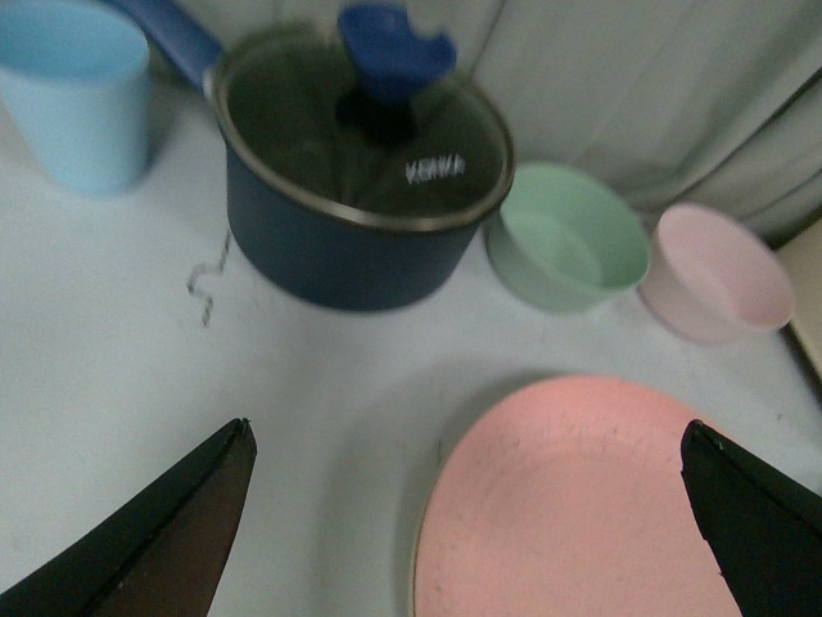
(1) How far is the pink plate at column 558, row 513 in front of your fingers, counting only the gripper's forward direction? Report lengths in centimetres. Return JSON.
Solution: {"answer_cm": 10.5}
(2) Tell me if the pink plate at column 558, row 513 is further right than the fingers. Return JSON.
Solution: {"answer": true}
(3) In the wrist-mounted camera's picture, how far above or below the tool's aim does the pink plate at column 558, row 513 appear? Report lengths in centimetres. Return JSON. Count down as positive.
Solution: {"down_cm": 15.7}
